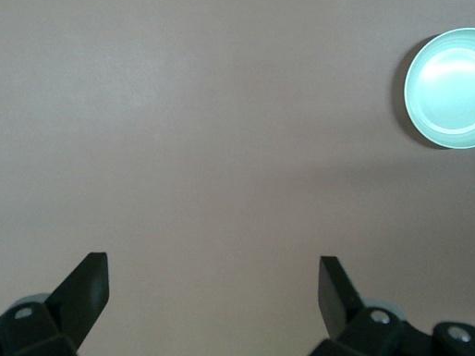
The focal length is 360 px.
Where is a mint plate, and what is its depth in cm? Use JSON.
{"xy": [462, 87], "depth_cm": 60.5}
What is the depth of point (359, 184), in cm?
63.3
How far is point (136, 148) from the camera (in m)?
0.63
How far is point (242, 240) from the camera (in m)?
0.65
